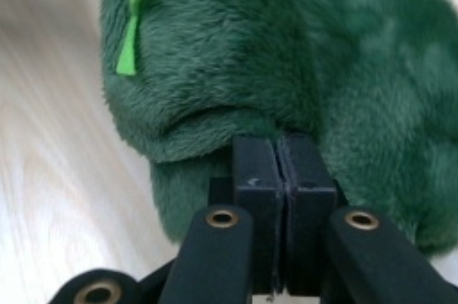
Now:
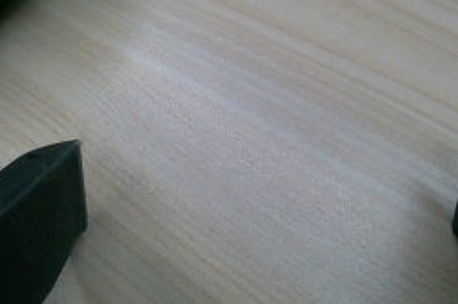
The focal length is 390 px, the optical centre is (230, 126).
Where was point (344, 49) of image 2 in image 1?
out of view
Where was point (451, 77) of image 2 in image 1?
out of view
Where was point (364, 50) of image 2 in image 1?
out of view
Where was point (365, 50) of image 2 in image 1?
out of view
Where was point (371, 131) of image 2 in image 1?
out of view
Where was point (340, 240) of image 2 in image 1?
out of view
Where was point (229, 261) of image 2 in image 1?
out of view
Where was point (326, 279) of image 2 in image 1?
out of view
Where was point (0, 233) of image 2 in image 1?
on the gripper
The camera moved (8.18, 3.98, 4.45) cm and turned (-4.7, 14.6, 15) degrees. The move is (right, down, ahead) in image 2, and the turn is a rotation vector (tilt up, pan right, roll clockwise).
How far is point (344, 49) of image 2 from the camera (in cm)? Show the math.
Match in image 1: out of view, so can't triangulate
Depth ≈ 12.3 cm
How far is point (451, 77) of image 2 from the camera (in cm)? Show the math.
Match in image 1: out of view, so can't triangulate
Depth ≈ 11.8 cm
